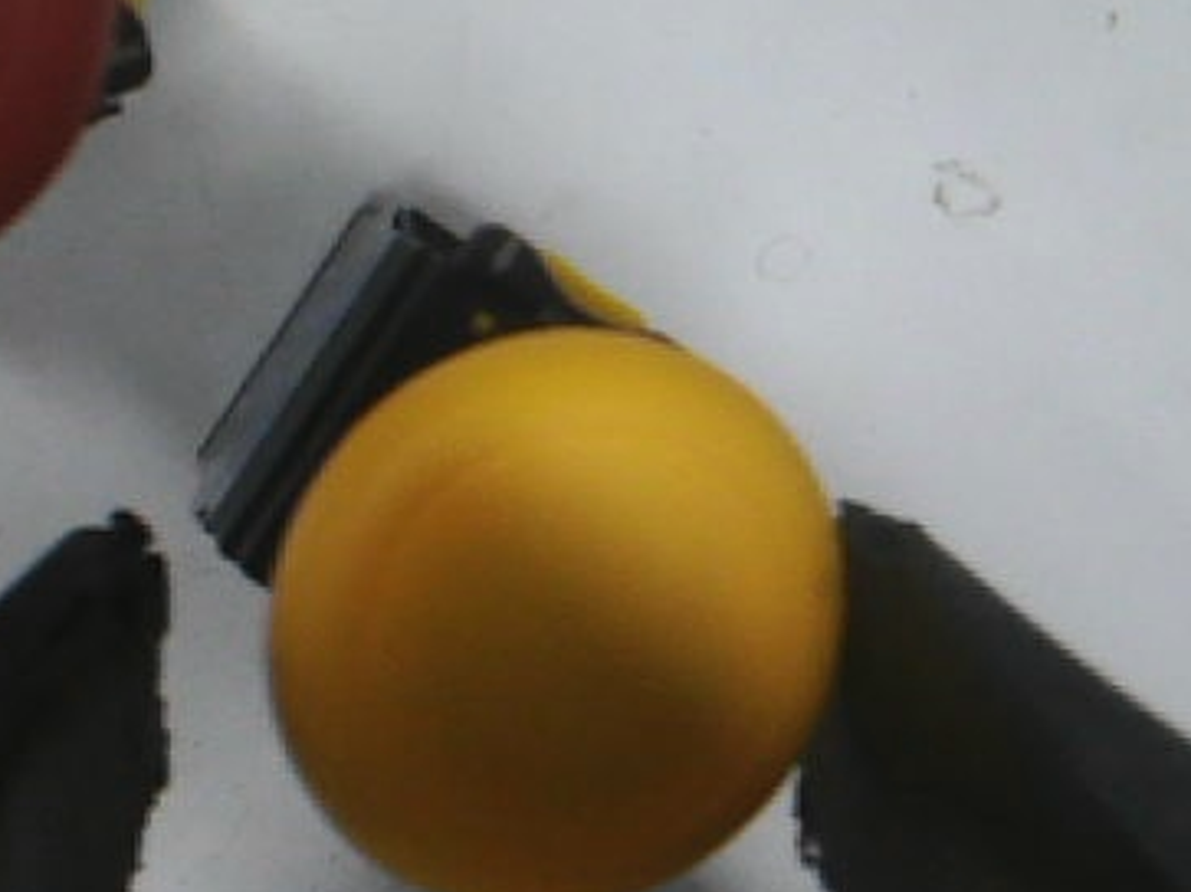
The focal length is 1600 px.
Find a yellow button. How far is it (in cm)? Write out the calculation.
Location: (559, 611)
Endpoints: (273, 618), (841, 618)
Apparent size = 841 - 273 = 568 px
Real size ~ 3.8 cm
Distance from the camera = focal length * real size / apparent size = 1600 * 3.8 / 568 = 10.7 cm
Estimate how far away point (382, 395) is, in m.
0.138
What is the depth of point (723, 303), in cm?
18.3
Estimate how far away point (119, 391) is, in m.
0.169
